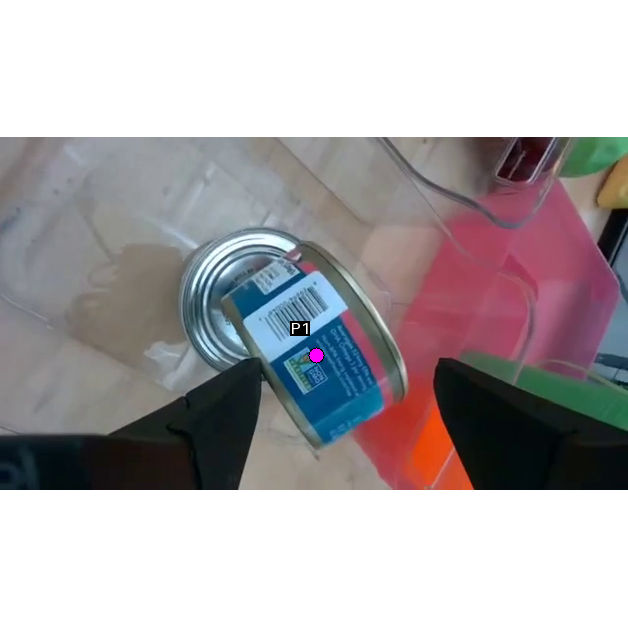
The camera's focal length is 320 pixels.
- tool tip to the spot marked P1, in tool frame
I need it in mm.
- Left by 10 millimeters / up by 6 millimeters / back by 1 millimeter
